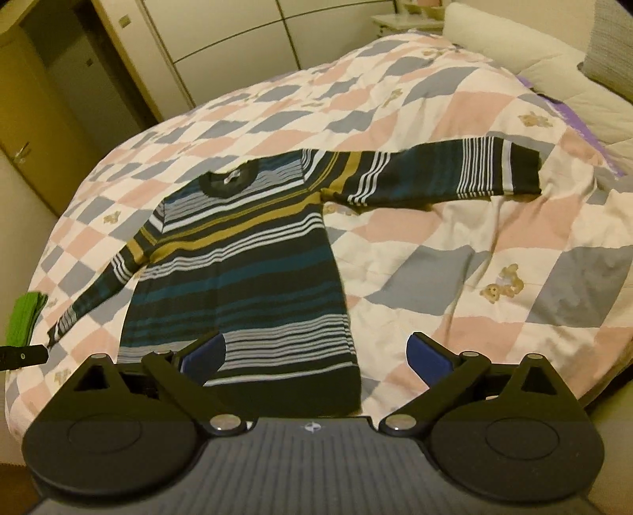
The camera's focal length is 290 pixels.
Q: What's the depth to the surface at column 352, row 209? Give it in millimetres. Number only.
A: 557
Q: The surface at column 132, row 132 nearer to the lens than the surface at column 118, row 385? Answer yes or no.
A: no
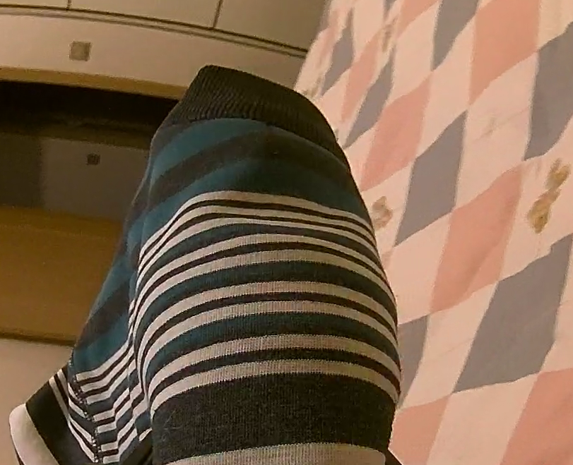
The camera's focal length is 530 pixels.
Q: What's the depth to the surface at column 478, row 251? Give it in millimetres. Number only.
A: 583
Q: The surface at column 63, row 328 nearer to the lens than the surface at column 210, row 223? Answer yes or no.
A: no
